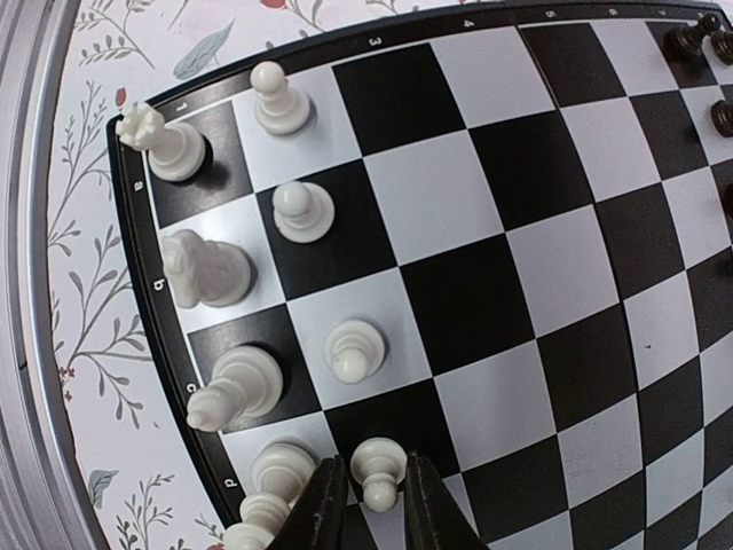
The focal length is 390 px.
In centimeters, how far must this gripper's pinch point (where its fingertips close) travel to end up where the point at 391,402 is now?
2.0

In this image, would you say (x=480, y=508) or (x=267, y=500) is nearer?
(x=267, y=500)

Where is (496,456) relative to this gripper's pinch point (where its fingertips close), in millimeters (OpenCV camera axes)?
(36, 2, 9)

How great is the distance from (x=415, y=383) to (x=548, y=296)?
0.04m

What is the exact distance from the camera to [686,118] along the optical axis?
0.10 metres

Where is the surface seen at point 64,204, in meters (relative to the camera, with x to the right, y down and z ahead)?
(-0.120, -0.027, 0.121)

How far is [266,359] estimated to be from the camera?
9.7cm

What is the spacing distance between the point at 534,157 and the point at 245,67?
9.2cm

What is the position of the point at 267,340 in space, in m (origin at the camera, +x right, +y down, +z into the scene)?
(-0.027, 0.019, 0.103)

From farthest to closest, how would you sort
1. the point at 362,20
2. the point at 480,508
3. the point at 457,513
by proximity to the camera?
the point at 362,20 > the point at 480,508 > the point at 457,513

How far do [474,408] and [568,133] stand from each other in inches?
3.44

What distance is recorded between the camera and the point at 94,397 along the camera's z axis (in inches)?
4.69

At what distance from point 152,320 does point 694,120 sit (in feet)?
0.66

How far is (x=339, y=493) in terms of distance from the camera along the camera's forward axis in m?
0.08

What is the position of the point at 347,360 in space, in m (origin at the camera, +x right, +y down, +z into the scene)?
(-0.004, 0.018, 0.081)

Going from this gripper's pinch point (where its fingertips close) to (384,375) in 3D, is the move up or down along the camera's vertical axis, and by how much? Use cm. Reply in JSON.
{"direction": "up", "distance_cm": 2.5}

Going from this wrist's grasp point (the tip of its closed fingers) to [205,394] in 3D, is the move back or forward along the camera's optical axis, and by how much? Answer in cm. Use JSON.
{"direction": "back", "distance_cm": 2.1}

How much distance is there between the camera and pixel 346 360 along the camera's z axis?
8.1cm

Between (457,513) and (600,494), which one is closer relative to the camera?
(457,513)

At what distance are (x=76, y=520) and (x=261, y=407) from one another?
0.433 feet

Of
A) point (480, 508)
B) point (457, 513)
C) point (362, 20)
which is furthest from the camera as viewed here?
point (362, 20)

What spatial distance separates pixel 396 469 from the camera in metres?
0.09

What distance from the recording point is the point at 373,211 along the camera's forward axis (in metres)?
0.10

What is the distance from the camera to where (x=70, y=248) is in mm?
120

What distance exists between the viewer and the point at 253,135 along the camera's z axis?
10.5 cm

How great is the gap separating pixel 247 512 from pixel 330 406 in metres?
0.04
